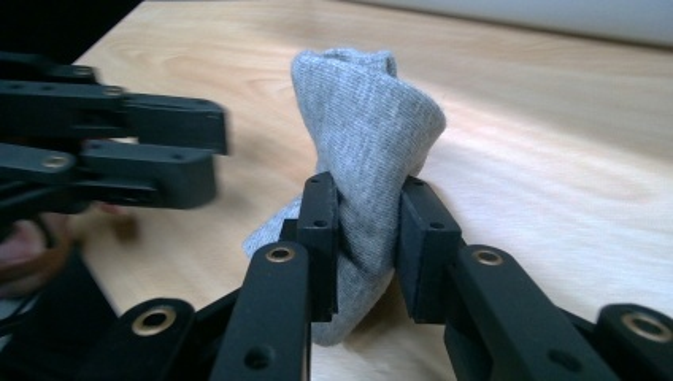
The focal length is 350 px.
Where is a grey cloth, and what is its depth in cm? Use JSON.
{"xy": [372, 119], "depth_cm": 8.0}
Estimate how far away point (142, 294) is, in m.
0.157
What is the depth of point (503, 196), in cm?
11.5
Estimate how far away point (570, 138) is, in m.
0.117
